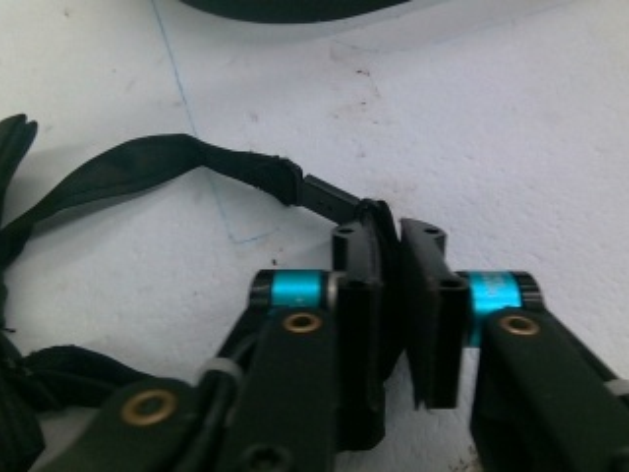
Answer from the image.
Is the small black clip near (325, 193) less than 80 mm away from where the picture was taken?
no
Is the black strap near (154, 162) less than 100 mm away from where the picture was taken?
no
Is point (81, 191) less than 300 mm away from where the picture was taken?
yes
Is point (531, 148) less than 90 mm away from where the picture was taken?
no
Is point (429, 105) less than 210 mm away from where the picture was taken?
yes
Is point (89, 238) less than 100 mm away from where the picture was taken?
no
